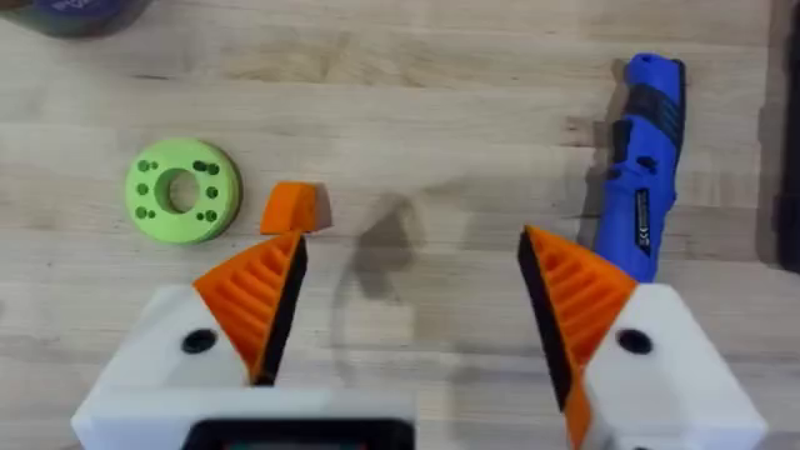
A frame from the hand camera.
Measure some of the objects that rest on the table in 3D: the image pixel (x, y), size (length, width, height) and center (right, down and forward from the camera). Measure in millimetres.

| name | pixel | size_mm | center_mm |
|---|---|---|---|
| small orange block | [291, 205] | [37, 27, 91] | [-79, -13, 348] |
| blue cordless screwdriver | [640, 189] | [173, 49, 46] | [189, -47, 363] |
| green plastic ring | [148, 179] | [91, 85, 26] | [-178, -28, 383] |

